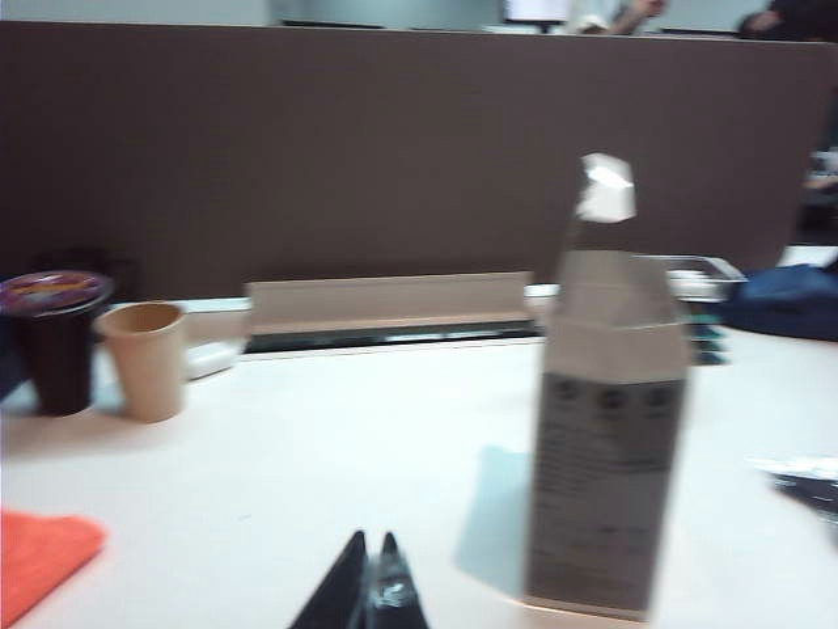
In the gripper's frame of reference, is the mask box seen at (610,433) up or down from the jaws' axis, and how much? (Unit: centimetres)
The gripper should go 12.3 cm down.

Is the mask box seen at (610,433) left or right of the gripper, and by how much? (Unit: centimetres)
10.1 cm right.

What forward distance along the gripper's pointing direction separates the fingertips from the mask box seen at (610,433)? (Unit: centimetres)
The mask box seen at (610,433): 17.7 cm.

